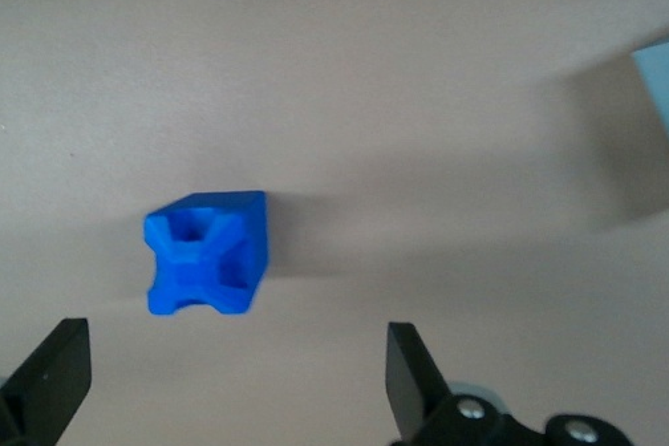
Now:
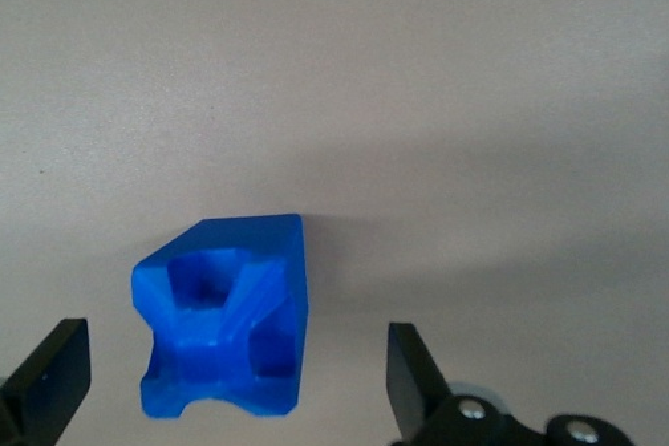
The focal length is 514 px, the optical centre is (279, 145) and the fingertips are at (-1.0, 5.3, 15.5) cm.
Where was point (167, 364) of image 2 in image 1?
[165, 277]
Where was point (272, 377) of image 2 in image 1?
[232, 287]
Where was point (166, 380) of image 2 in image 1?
[165, 288]
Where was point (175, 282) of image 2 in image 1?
[172, 226]
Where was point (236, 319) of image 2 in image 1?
[209, 248]
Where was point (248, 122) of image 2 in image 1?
[228, 122]
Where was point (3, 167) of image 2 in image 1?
[42, 151]
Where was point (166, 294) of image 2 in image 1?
[166, 232]
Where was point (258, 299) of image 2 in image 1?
[224, 237]
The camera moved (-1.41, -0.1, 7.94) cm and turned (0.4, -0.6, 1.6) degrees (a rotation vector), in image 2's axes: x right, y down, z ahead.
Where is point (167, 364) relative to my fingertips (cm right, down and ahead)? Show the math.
In image 1: (165, 277)
Lens distortion: small
Without the rotation = (165, 277) rotated by (-0.4, 0.6, -1.6) degrees = (174, 284)
Shift in y = 284 - 364 = -80 px
Pixels from centre = 284 - 145 = 139 px
Depth = (focal length * move down - pixels from centre * move ahead) / shift = (514 * (-0.1) - 139 * 7.94) / (-80) = (-51.4 - 1103.66) / (-80) = -1155.06 / (-80) = 14.4 cm
Right of the camera = (x - centre x) * depth / focal length = (167 - 279) * 14.4 / 514 = -3.1 cm
Down from the camera = (y - centre y) * depth / focal length = (364 - 145) * 14.4 / 514 = 6.1 cm
Offset = (right, down, depth) - fingertips = (-3.1, 6.1, 14.4) - (-1.0, 5.3, 15.5) = (-2.1, 0.8, -1.1) cm
Would closing now pinch that exact spot? maybe
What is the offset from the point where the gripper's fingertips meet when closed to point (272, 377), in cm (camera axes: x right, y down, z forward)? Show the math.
In image 1: (232, 287)
Lens distortion: small
Without the rotation = (232, 287) rotated by (-0.4, 0.6, -1.6) degrees = (241, 292)
Shift in y = 292 - 377 = -85 px
Pixels from centre = 292 - 145 = 147 px
Depth = (focal length * move down - pixels from centre * move ahead) / shift = (514 * (-0.1) - 147 * 7.94) / (-85) = (-51.4 - 1167.18) / (-85) = -1218.58 / (-85) = 14.3 cm
Right of the camera = (x - centre x) * depth / focal length = (272 - 279) * 14.3 / 514 = -0.2 cm
Down from the camera = (y - centre y) * depth / focal length = (377 - 145) * 14.3 / 514 = 6.5 cm
Offset = (right, down, depth) - fingertips = (-0.2, 6.5, 14.3) - (-1.0, 5.3, 15.5) = (0.8, 1.2, -1.2) cm
Would closing now pinch that exact spot? maybe
